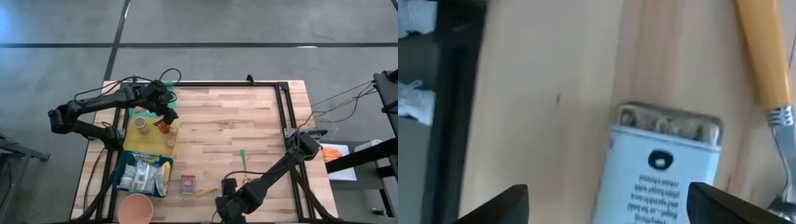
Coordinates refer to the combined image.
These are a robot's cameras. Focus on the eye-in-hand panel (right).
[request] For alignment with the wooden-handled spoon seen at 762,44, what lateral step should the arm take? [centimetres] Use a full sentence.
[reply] The lateral shift required before the jaws line up with the wooden-handled spoon seen at 762,44 is 7.3 centimetres to the right.
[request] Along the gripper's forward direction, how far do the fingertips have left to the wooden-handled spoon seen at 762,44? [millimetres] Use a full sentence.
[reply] The forward distance from the fingertips along the gripper's axis to the wooden-handled spoon seen at 762,44 is 66 millimetres.
